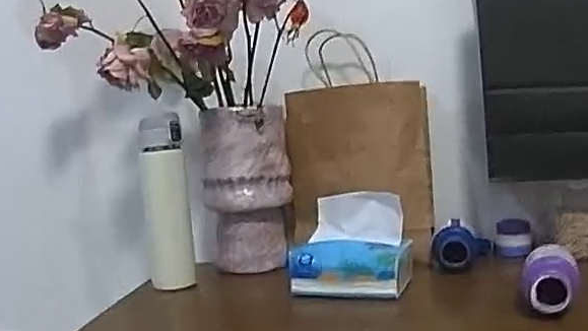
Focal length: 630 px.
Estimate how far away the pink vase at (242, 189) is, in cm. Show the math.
Real size ≈ 12.4 cm
Endpoints: (203, 191), (290, 188)
Size in the image = √((290 - 203)² + (191 - 188)²) = 87 px
Distance from the camera = focal length × real size / size in the image = 630 × 12.4 / 87 = 89.8 cm
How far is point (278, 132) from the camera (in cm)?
88.0
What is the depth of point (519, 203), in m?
0.952
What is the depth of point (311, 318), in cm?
67.9
